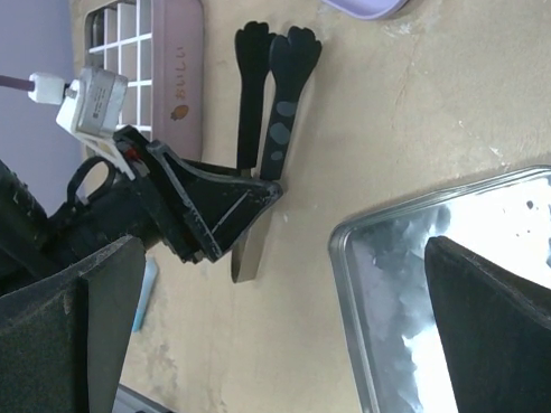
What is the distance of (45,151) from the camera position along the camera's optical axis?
789mm

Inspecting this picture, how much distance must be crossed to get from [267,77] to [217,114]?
3.76 inches

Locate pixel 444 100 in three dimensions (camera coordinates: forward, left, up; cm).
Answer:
(30.2, -10.6, 6.7)

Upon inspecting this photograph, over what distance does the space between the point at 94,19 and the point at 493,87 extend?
0.488 meters

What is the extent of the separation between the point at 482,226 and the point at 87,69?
261 mm

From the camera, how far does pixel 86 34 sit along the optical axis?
0.594 meters

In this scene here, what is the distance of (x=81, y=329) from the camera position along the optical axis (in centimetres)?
10.6

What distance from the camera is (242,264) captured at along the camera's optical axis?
45.7 cm

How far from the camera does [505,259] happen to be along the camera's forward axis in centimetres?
27.5

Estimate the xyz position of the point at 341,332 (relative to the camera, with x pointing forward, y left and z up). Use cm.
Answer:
(38.8, -5.2, -10.0)

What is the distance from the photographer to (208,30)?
49.3 cm

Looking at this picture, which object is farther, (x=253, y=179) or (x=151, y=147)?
(x=253, y=179)

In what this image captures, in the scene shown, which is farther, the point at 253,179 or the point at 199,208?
the point at 253,179

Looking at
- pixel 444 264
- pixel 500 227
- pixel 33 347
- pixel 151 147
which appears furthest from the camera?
pixel 151 147

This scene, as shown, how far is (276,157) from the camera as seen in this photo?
15.80 inches

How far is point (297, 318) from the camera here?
1.396 ft

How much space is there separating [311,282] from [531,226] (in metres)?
0.190

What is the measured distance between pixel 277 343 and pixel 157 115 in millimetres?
247

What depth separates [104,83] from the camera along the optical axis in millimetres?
311

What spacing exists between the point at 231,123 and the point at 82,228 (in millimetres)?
196

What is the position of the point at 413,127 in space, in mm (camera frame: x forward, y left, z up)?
(320, -92, 53)

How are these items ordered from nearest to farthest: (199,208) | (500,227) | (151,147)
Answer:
(500,227), (151,147), (199,208)

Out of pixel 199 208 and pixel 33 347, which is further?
pixel 199 208
